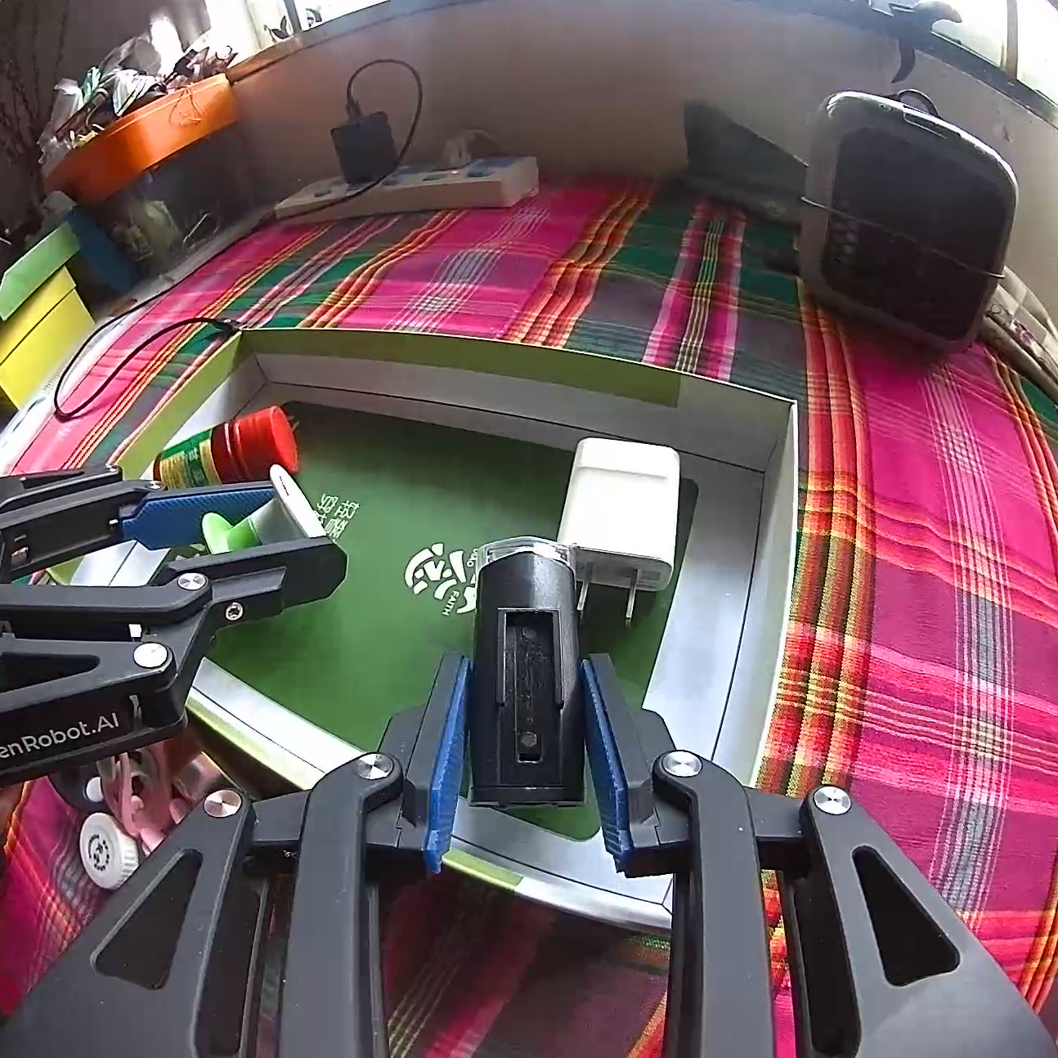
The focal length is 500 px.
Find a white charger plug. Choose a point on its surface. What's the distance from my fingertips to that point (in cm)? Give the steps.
Where the fingertips would meet: at (524, 683), depth ≈ 12.9 cm
White charger plug: at (622, 511), depth ≈ 13.5 cm
Ahead = object depth − fingertip depth = 13.5 − 12.9 = 0.6 cm
Right of the fingertips ≈ 2.7 cm
Down from the fingertips ≈ -4.6 cm
Distance = √(ahead² + right² + down²) = √(0.6² + 2.7² + (-4.6)²) = 5.4 cm
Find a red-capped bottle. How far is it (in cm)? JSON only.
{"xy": [230, 450], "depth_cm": 16.0}
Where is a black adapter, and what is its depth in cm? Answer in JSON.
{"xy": [364, 148], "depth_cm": 32.9}
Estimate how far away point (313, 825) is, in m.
0.063
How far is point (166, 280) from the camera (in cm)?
39.5
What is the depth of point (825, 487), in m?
0.158
